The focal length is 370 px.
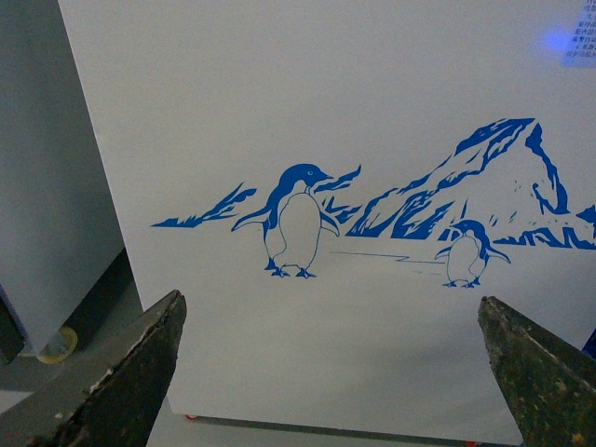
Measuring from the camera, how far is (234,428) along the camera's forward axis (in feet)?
1.922

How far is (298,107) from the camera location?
30.8 centimetres

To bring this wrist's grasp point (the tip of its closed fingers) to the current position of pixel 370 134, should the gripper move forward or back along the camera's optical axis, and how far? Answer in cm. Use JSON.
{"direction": "forward", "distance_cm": 21.3}

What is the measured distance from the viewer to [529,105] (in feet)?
0.963

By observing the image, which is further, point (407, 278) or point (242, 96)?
point (407, 278)

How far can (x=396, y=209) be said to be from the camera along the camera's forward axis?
34.8cm

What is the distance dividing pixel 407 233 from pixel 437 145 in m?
0.089

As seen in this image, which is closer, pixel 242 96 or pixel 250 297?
pixel 242 96

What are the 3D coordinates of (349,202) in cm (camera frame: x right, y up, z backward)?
(4.9, 2.4, -34.8)

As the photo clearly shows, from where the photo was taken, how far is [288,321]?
0.437 m

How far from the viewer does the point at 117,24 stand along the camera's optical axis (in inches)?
11.25

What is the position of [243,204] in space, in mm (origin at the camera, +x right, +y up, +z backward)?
(-52, 23, -360)

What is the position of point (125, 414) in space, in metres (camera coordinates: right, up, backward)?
(-0.034, -0.037, -0.073)

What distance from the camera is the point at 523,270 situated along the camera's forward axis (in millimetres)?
374

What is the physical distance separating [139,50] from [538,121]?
327 mm

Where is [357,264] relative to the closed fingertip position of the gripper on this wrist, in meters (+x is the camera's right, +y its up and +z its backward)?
(0.053, -0.016, -0.284)

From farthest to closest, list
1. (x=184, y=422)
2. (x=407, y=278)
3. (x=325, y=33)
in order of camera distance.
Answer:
(x=184, y=422)
(x=407, y=278)
(x=325, y=33)

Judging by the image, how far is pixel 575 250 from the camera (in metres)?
0.358

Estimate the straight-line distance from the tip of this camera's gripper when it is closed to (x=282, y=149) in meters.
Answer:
0.244

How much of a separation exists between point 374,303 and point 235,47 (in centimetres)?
28.7

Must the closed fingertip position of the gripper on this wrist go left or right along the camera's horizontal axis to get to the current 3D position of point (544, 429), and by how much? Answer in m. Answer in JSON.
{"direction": "right", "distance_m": 0.043}

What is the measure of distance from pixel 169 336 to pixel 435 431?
1.845ft

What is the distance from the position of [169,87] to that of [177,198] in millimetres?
105

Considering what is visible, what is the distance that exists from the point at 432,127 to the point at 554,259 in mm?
191

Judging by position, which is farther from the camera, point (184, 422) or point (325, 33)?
point (184, 422)

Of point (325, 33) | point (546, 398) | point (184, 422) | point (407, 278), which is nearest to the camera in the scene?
point (546, 398)

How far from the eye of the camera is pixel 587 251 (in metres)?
0.358
